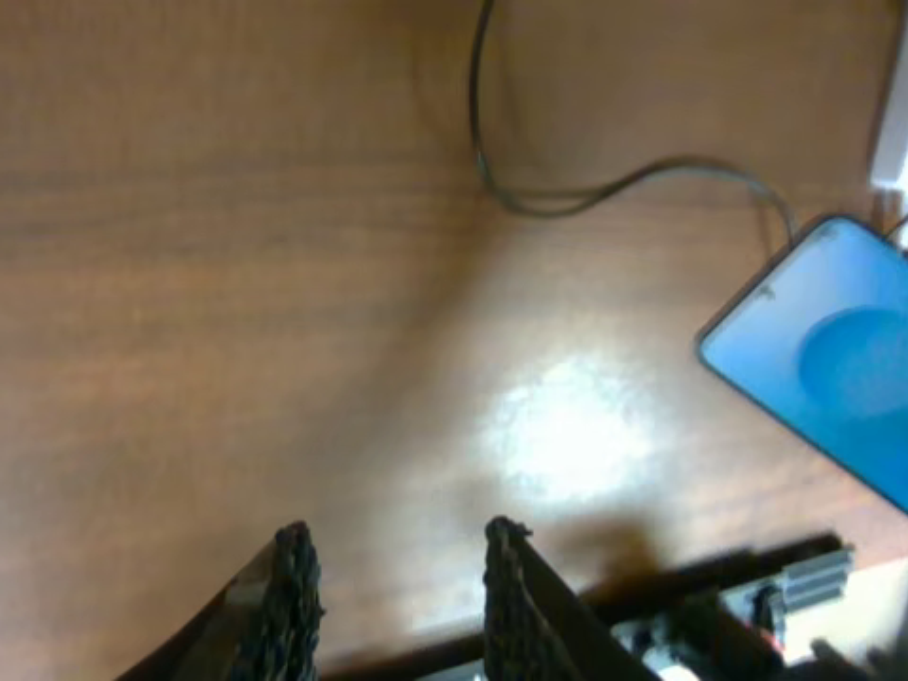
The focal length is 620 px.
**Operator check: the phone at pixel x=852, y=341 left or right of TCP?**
Right

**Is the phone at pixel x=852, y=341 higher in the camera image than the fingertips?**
Yes

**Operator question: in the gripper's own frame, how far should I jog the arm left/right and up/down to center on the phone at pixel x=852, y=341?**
6.5 in right, 1.1 in down

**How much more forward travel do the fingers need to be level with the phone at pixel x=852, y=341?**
5.3 in

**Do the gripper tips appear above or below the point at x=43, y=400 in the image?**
Below

